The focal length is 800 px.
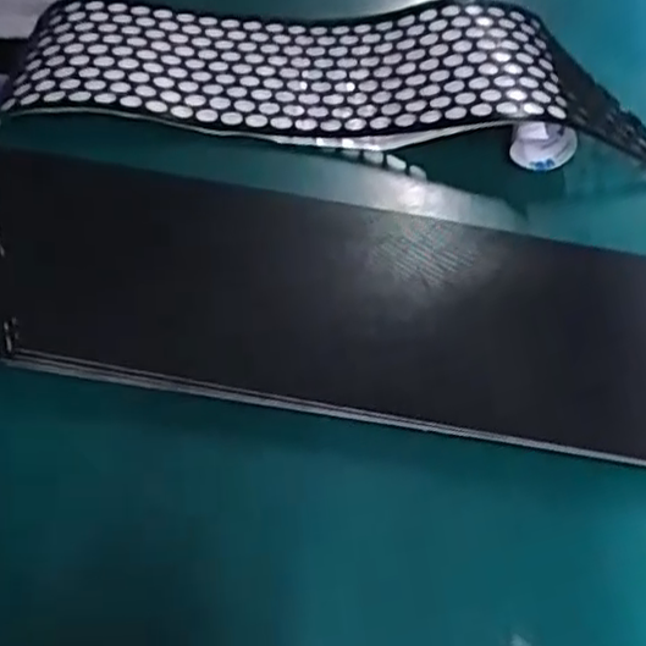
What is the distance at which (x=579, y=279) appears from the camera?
13.41 inches

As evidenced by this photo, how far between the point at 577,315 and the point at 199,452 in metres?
0.174

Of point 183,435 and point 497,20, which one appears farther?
point 497,20

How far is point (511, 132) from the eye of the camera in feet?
1.214

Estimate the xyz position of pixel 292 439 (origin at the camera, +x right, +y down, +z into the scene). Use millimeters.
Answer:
(-11, 40, 278)

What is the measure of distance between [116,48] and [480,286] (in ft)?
0.689

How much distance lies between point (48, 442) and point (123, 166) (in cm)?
13.1

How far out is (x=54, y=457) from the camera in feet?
0.903

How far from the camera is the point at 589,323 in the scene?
1.140ft

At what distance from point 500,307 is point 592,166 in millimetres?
93

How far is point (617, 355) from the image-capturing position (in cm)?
35.1

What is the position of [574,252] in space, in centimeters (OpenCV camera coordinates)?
(10.5, -2.9, 33.6)

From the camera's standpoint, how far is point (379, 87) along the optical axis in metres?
0.398

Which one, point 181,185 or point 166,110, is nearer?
point 181,185

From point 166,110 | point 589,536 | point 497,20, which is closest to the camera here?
point 589,536

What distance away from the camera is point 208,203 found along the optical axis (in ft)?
1.082

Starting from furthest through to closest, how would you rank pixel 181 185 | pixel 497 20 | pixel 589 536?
1. pixel 497 20
2. pixel 181 185
3. pixel 589 536

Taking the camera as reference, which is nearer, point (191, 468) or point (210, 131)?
point (191, 468)

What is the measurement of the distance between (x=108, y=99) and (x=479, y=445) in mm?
229

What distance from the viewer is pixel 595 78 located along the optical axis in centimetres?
42.0

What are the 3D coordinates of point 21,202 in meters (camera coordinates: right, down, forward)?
(-0.123, -0.049, 0.331)

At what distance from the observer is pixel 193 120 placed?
37.5cm

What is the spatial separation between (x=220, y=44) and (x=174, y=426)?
220mm
